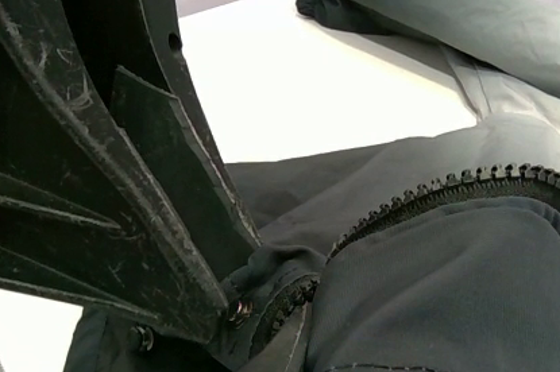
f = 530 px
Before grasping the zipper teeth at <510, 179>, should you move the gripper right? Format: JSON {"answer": true}
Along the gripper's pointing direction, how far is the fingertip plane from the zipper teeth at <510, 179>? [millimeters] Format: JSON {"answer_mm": 14}
